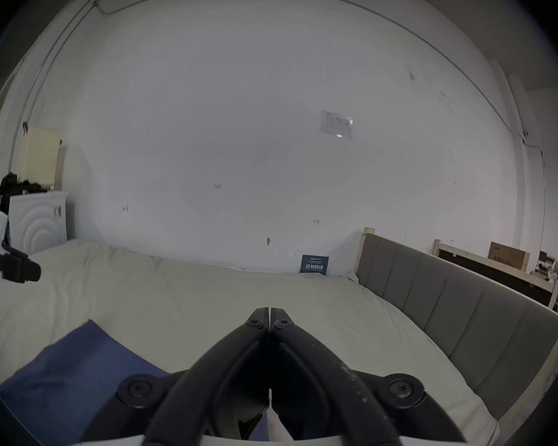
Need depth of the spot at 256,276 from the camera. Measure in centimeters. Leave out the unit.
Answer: 98.7
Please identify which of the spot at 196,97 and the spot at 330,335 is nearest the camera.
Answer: spot at 330,335
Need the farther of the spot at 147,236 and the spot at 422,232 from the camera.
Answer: spot at 422,232
